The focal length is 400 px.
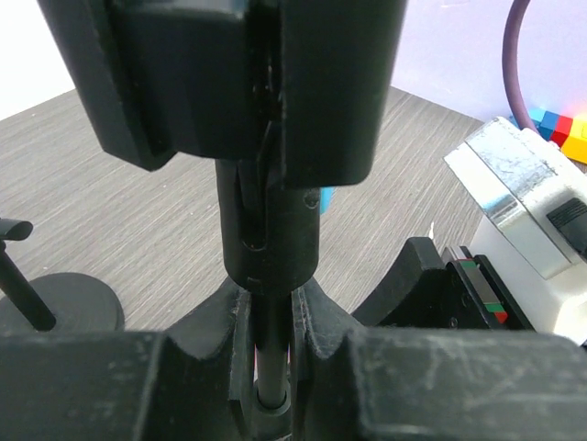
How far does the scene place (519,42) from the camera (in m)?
0.573

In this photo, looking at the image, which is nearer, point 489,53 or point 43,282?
point 43,282

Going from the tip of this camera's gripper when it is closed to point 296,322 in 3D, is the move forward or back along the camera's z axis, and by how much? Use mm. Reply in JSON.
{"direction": "back", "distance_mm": 62}

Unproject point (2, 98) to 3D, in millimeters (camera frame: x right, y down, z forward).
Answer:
(-401, -167, 524)

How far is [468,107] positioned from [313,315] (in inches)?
26.24

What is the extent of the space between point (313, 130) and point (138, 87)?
0.028m

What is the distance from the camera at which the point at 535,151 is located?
121mm

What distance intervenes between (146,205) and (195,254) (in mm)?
93

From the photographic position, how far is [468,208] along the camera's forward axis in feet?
1.609

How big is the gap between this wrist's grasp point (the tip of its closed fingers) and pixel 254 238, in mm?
65

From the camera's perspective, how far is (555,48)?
55.6cm

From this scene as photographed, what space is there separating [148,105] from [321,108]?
2.7 centimetres

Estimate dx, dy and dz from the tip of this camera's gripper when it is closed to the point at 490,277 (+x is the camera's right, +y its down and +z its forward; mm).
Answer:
(88, 4, 13)

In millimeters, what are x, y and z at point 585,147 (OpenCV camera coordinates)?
(406, -101, 562)

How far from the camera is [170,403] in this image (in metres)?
0.043

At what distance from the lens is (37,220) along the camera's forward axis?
1.340ft

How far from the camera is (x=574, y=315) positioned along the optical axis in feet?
0.443

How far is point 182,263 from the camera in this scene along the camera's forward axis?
39.2cm

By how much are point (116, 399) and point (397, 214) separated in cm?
46.0

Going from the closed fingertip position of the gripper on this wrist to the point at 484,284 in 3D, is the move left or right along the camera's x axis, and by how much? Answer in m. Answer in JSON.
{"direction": "right", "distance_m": 0.085}

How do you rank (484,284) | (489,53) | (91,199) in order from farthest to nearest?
(489,53), (91,199), (484,284)

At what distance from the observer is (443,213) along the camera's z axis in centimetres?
47.9

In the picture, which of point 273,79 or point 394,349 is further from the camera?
point 273,79

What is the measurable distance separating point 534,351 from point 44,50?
0.682m

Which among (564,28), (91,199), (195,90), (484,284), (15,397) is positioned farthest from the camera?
(564,28)

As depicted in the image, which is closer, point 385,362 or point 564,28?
point 385,362

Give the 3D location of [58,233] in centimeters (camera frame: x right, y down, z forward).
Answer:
(-24.5, 1.4, 40.0)
